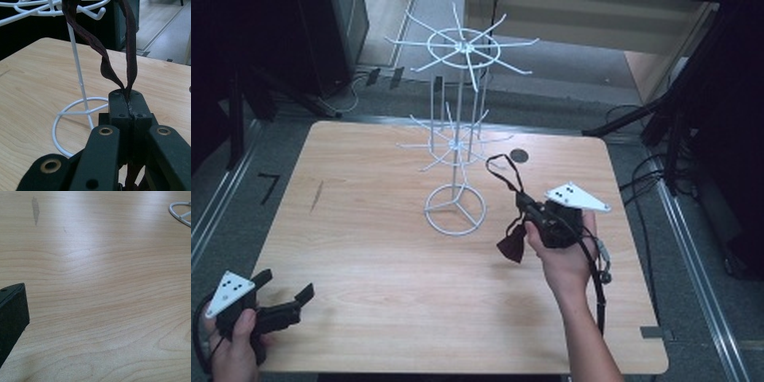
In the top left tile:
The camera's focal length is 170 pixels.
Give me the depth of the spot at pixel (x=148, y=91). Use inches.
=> 14.0
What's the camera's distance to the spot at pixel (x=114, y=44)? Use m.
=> 1.744
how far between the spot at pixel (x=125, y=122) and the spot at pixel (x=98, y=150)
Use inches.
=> 0.9
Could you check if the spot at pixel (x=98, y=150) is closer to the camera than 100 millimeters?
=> Yes.
